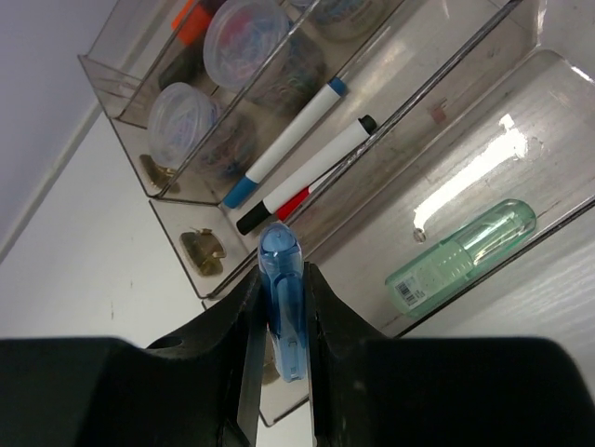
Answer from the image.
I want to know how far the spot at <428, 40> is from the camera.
It's roughly 8.5 inches from the lens.

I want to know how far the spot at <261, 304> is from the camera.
It's roughly 4.7 inches from the lens.

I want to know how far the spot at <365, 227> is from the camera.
It's roughly 9.1 inches from the lens.

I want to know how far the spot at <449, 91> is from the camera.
It's roughly 6.9 inches from the lens.

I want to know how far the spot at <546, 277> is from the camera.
It's roughly 7.1 inches from the lens.

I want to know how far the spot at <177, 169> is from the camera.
It's roughly 9.5 inches from the lens.

